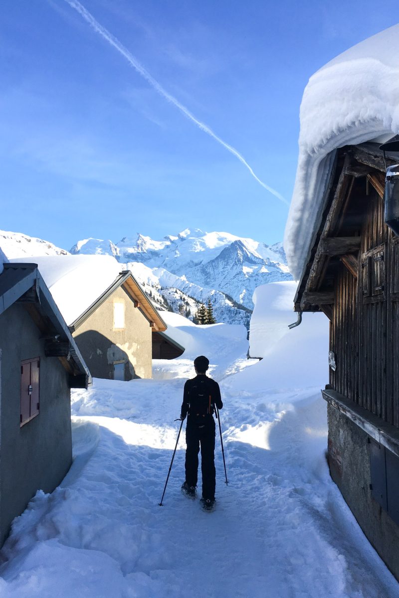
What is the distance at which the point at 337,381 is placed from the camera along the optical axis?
21.9ft

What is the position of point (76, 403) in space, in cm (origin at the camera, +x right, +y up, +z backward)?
(-400, -338, -1295)

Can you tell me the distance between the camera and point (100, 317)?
17.8 m

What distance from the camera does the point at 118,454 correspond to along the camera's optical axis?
742cm

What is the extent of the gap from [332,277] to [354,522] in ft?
12.0

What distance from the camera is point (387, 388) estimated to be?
175 inches

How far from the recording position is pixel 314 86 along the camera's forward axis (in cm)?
407

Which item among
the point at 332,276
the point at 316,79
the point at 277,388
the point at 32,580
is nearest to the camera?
the point at 32,580

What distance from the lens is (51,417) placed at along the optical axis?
235 inches

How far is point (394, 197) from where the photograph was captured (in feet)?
9.70

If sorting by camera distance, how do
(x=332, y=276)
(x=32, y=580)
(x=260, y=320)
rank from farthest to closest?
1. (x=260, y=320)
2. (x=332, y=276)
3. (x=32, y=580)

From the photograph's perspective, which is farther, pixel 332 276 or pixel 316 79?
pixel 332 276

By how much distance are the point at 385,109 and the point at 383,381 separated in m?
2.93

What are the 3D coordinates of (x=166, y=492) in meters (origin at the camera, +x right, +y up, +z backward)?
(-0.50, -2.94, -6.09)

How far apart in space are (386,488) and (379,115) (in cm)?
370

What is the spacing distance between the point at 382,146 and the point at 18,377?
4442mm

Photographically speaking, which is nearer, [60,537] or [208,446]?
[60,537]

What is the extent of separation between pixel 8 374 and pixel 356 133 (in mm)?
4309

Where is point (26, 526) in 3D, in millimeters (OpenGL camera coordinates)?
(-1913, -2513, -4414)

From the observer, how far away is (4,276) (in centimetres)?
418

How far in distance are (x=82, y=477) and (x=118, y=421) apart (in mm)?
4186

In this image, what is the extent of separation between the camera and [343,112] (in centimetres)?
353
